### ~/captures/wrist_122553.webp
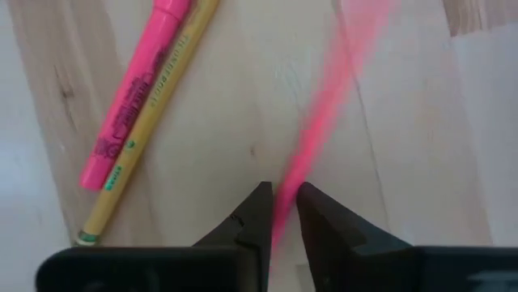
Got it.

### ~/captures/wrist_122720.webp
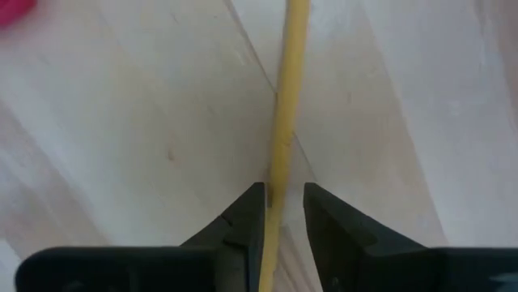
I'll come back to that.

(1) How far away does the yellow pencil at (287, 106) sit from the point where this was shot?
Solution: 10.2 cm
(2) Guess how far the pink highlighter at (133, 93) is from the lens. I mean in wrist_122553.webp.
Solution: 9.1 cm
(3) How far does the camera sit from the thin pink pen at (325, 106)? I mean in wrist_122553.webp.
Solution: 10.1 cm
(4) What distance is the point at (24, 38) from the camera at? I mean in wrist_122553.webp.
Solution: 9.3 cm
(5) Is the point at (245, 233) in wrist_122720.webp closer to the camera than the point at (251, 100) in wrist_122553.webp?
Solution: Yes
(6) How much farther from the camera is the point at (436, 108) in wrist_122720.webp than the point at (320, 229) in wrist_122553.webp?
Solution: 3.0 cm
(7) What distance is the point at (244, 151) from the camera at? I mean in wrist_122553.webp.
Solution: 10.0 cm
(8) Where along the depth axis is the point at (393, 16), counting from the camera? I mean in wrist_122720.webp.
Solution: 9.8 cm
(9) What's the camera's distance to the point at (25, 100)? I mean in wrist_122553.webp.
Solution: 9.5 cm
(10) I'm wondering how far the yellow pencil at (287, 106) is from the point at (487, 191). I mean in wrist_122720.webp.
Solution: 10.0 cm
